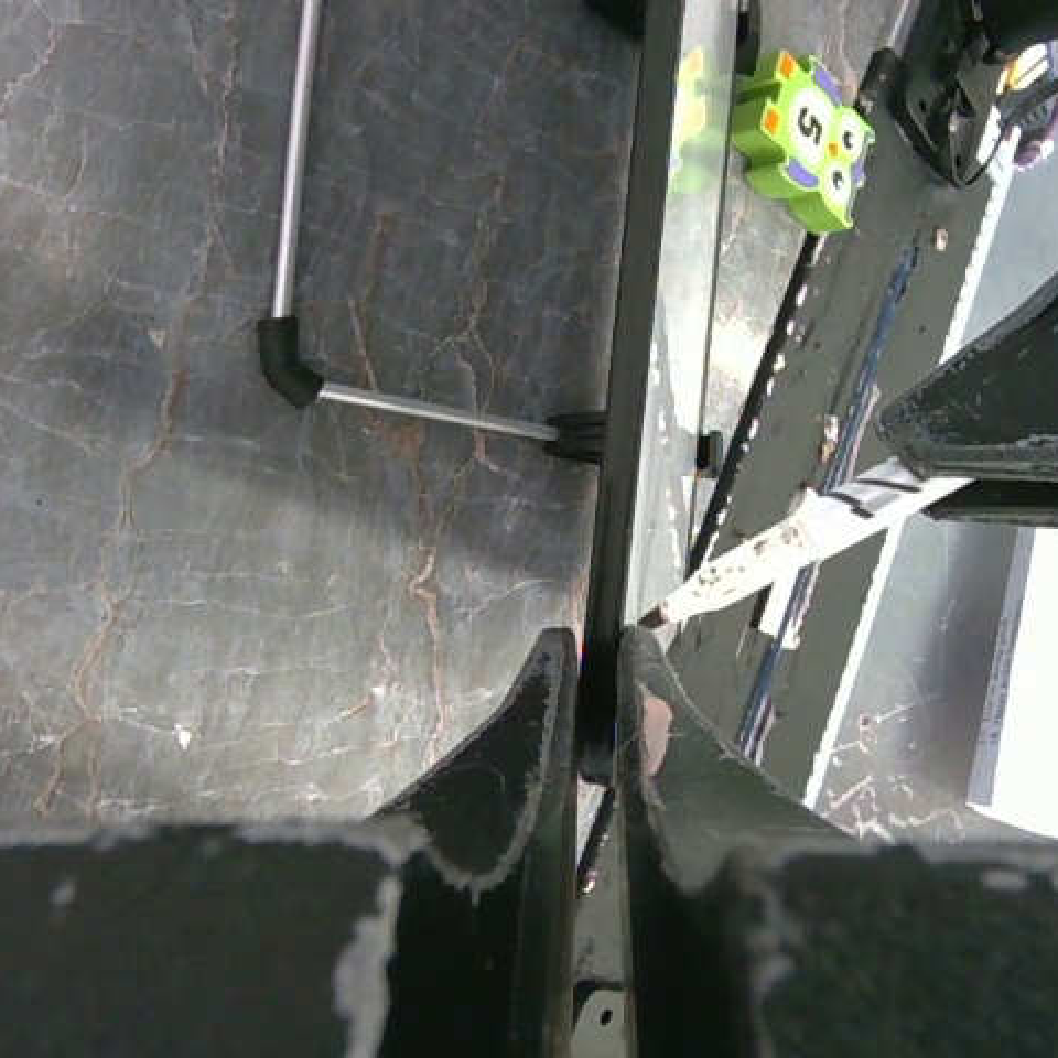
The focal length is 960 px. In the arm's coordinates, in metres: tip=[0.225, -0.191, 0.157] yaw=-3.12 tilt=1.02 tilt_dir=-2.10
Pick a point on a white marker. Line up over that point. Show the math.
White marker: at (889, 494)
Going straight down, the gripper lands at: (252, 572)
Gap right in the picture ~ 0.047 m
Gap up in the picture ~ 0.024 m
Picture right, in the arm's axes = (cos(yaw), sin(yaw)) = (cos(-3.12), sin(-3.12)) = (-1.000, -0.022)
Picture up, in the arm's axes = (-sin(yaw), cos(yaw)) = (0.022, -1.000)
Move = gap right * picture right + gap up * picture up = 0.047 * (-1.000, -0.022) + 0.024 * (0.022, -1.000) = (-0.046, -0.025) m
Goal = tip + move = (0.225, -0.191) + (-0.046, -0.025) = (0.179, -0.216) m
Length of the move = sqrt((-0.046)**2 + (-0.025)**2) = 0.052 m
Lined up before moving (within 0.02 m)? 0.052 >= 0.02, so no
